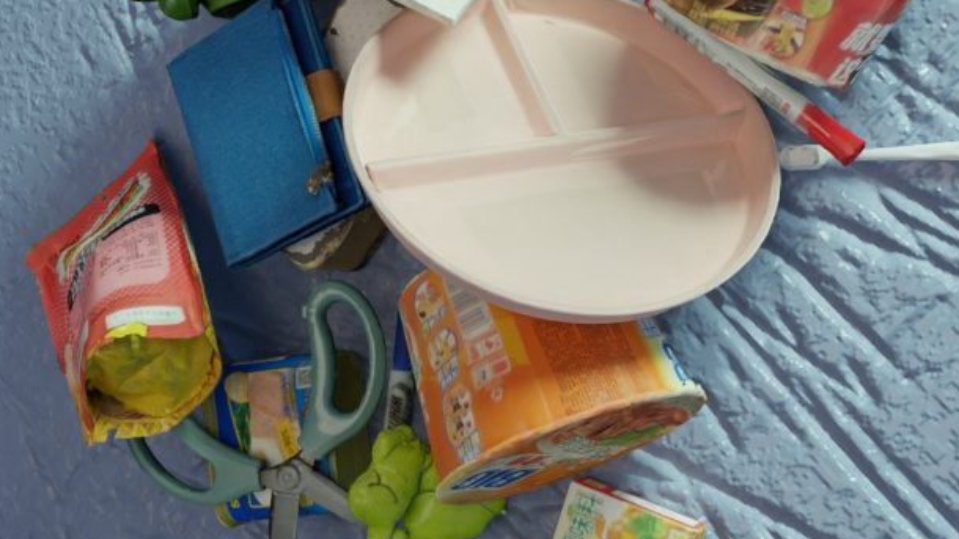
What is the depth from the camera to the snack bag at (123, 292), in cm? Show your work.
Edge pixels: (91, 199), (169, 430)
Real size parallel to the image plane ~ 14.8 cm
Size in pixels = sqrt((169 - 91)**2 + (430 - 199)**2) = 244 px
Focal length ~ 1440 px
Depth = focal length * real size / size in pixels = 1440 * 14.8 / 244 = 87.3 cm
